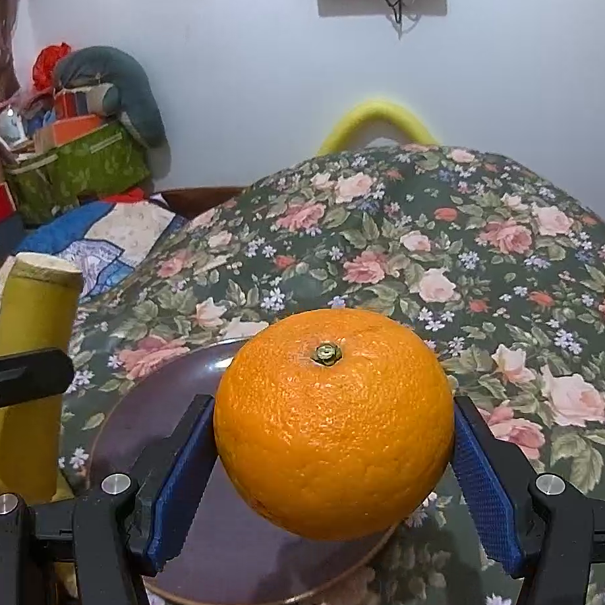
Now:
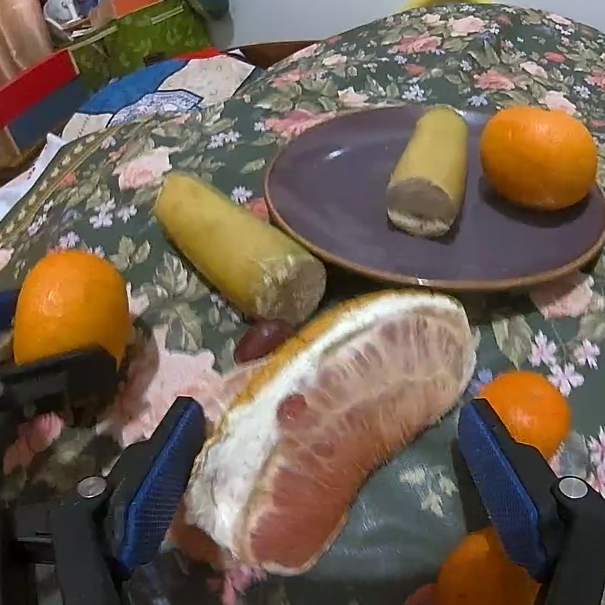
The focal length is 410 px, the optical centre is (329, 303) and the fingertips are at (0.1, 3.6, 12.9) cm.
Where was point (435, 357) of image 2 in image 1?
out of view
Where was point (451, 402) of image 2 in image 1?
out of view
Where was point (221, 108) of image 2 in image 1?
[82, 338]
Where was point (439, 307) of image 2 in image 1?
out of view
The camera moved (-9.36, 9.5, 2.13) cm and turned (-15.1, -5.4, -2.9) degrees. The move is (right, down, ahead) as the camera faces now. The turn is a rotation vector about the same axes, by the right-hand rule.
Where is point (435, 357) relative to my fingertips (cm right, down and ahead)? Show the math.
Same point in image 1: out of view, so can't triangulate
Estimated depth ≈ 13.4 cm
Right of the camera = (x − centre x) × depth ÷ focal length = (435 − 329) × 13.4 ÷ 410 = 3.5 cm
Down from the camera = (y − centre y) × depth ÷ focal length = (357 − 303) × 13.4 ÷ 410 = 1.8 cm
From the fingertips = (right, down, depth) − fingertips = (3.5, 1.8, 13.4) − (0.1, 3.6, 12.9) = (3.4, -1.8, 0.5) cm
Between the fingers? maybe
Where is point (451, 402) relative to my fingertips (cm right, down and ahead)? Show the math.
Same point in image 1: out of view, so can't triangulate
Estimated depth ≈ 13.8 cm
Right of the camera ≈ 4.3 cm
Down from the camera ≈ 3.5 cm
From the fingertips = (right, down, depth) − fingertips = (4.3, 3.5, 13.8) − (0.1, 3.6, 12.9) = (4.2, -0.1, 0.9) cm
Between the fingers? maybe
